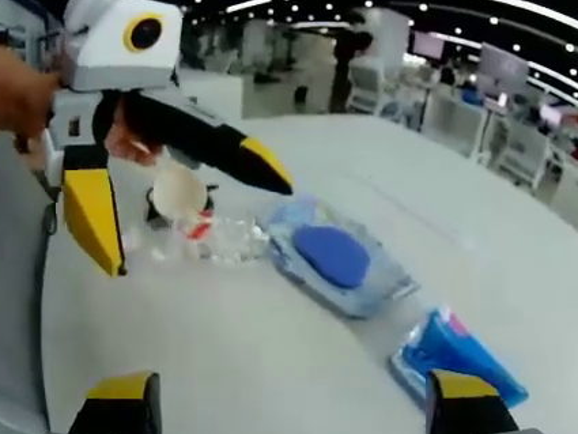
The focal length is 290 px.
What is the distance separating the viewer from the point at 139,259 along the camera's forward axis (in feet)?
1.061

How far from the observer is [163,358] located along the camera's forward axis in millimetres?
217

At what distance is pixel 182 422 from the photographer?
0.170 meters

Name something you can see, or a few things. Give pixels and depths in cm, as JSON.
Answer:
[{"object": "table", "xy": [257, 407], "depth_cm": 19.1}]

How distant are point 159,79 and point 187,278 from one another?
21.4cm

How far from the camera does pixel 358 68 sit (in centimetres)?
271.6

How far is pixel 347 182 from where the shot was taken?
21.69 inches

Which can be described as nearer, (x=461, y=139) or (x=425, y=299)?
(x=425, y=299)

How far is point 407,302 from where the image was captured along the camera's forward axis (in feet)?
0.987

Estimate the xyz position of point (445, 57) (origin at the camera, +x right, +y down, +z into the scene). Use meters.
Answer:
(1.792, -1.926, 2.652)

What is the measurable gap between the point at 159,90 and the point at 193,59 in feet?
17.181

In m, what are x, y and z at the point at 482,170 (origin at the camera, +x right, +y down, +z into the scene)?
(0.639, -0.174, 0.802)

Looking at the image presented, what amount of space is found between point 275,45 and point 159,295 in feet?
18.289

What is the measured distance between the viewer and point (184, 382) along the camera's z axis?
0.201 m

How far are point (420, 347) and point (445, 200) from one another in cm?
40.7

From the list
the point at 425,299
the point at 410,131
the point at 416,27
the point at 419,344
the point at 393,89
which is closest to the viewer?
the point at 419,344

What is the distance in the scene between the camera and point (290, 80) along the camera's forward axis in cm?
496.6
